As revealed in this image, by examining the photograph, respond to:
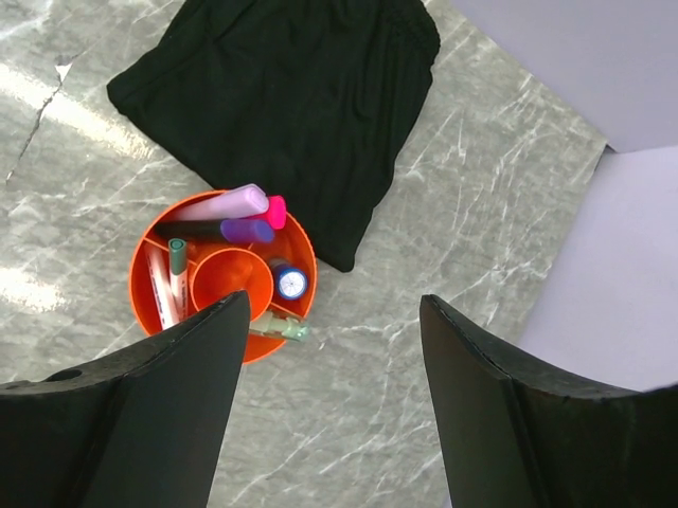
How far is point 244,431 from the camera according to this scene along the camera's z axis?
0.45 meters

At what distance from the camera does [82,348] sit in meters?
0.39

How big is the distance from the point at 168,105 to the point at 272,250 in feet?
0.53

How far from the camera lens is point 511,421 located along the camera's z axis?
0.07 metres

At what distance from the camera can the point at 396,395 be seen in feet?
1.69

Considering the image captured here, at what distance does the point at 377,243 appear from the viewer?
486mm

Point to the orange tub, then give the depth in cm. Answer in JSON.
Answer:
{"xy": [136, 277], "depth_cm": 32.5}

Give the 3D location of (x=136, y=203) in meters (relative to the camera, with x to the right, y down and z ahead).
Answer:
(-0.201, -0.046, 0.396)

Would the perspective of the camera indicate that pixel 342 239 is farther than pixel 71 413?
Yes

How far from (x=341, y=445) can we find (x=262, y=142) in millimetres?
358

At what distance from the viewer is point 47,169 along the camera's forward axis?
14.52 inches

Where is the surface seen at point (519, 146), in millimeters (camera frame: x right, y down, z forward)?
(225, -138, 540)

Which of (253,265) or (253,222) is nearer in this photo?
(253,222)

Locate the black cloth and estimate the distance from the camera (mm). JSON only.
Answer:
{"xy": [285, 95], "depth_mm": 414}

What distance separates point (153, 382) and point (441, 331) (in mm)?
73

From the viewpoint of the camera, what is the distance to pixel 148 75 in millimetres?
360

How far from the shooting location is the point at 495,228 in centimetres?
54.0

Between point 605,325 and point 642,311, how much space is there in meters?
0.04

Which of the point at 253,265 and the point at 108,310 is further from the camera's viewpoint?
the point at 108,310
